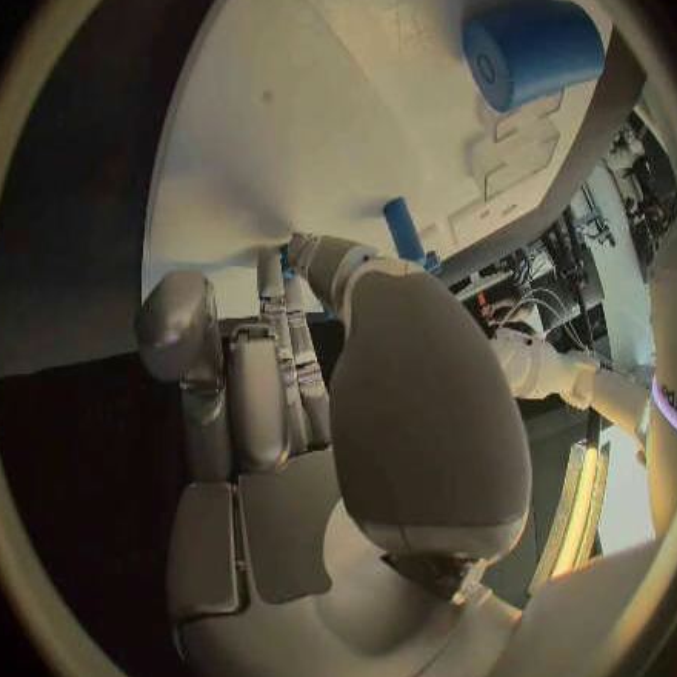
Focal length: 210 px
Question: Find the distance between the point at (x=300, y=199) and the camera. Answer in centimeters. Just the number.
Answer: 9

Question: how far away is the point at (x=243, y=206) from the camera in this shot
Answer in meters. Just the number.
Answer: 0.08

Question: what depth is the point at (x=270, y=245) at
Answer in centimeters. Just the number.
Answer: 12

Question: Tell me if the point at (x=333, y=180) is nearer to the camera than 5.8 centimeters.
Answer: nope

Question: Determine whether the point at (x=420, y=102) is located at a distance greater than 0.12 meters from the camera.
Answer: nope

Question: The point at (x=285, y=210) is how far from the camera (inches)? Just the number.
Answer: 4

